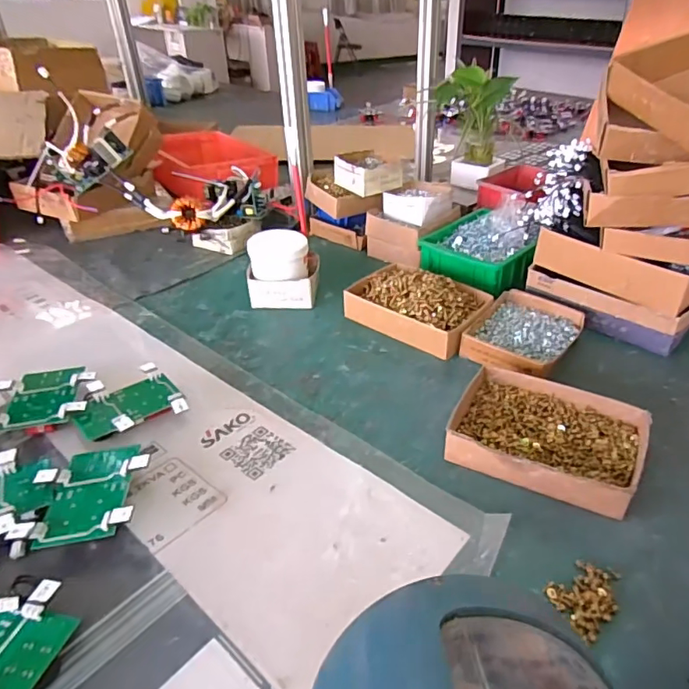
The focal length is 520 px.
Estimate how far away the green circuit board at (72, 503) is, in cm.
53.4
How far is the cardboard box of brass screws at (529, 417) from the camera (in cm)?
63.2
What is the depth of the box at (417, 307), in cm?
86.8
